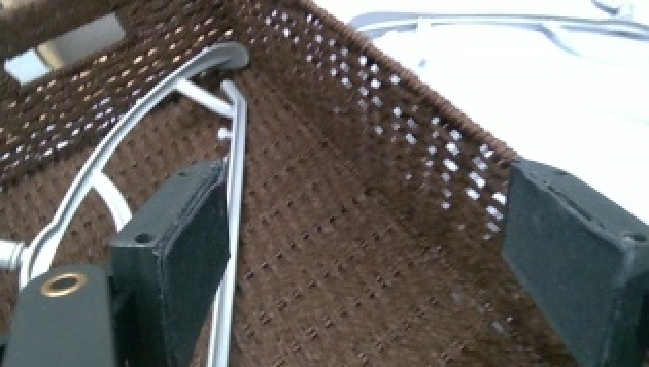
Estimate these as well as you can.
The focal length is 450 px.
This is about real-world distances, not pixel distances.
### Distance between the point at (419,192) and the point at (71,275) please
7.6 inches

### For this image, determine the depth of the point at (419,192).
9.4 inches

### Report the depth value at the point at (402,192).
10.2 inches

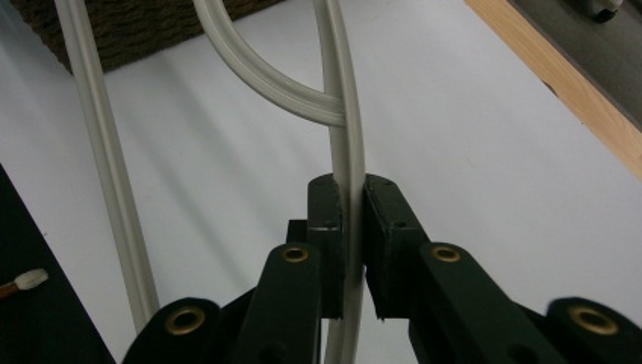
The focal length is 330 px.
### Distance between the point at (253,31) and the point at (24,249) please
10.4 inches

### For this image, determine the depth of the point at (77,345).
8.4 inches

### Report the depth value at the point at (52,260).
9.0 inches

